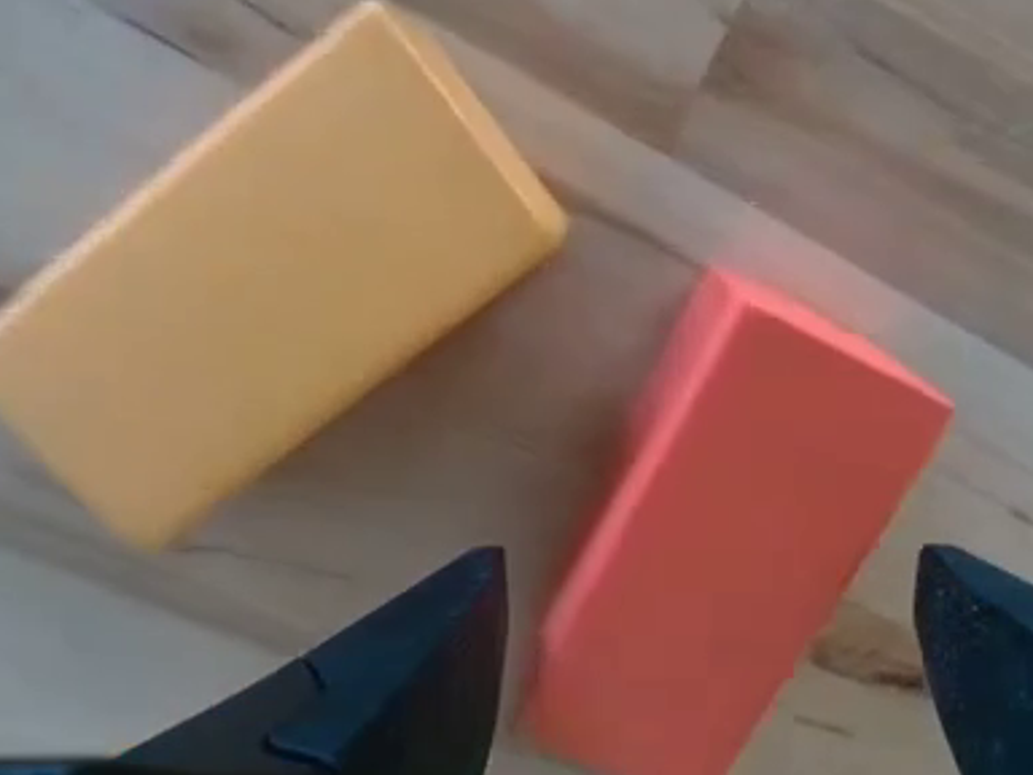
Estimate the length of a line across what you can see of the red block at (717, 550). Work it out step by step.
Physical size ≈ 2.9 cm
Edge pixels: (612, 494), (830, 611)
Apparent size = √((830 − 612)² + (611 − 494)²) = 247 px
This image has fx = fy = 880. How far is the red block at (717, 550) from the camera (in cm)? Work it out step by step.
Depth = focal length × physical size ÷ apparent size = 880 × 2.9 ÷ 247 = 10.3 cm
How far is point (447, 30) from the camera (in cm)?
11.0
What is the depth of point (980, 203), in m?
0.119
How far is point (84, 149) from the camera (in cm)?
11.2
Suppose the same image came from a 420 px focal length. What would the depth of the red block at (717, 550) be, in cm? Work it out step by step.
Depth = focal length × physical size ÷ apparent size = 420 × 2.9 ÷ 247 = 4.9 cm
